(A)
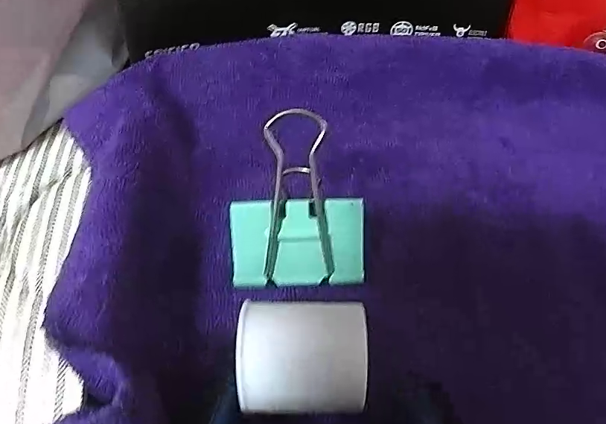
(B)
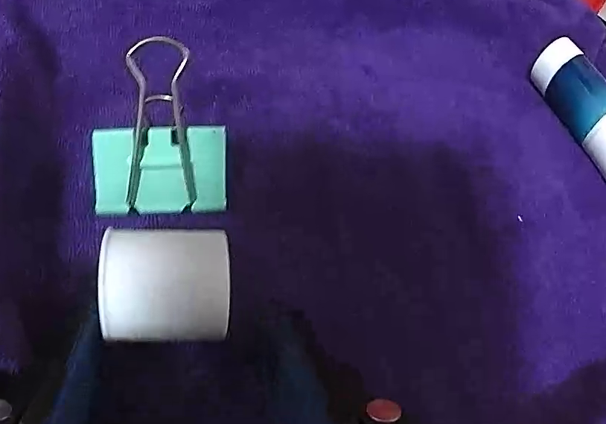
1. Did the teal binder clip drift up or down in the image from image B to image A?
down
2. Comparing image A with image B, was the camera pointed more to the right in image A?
no
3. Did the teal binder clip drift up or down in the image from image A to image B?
up
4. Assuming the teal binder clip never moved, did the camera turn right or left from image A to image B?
right
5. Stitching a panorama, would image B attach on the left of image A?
no
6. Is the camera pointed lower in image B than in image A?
yes
